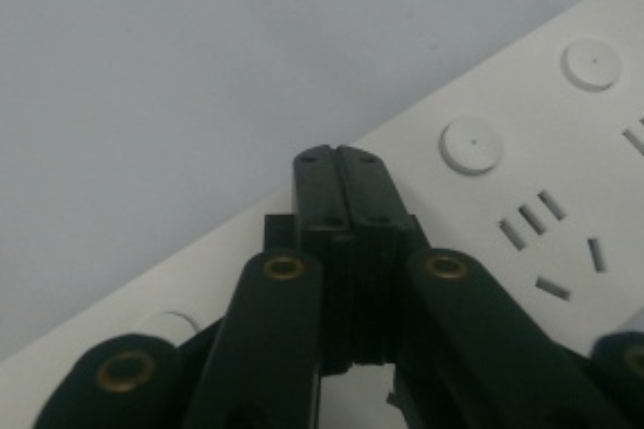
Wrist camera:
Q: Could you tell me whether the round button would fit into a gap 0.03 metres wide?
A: Yes.
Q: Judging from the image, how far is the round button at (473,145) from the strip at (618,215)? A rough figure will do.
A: About 0.04 metres.
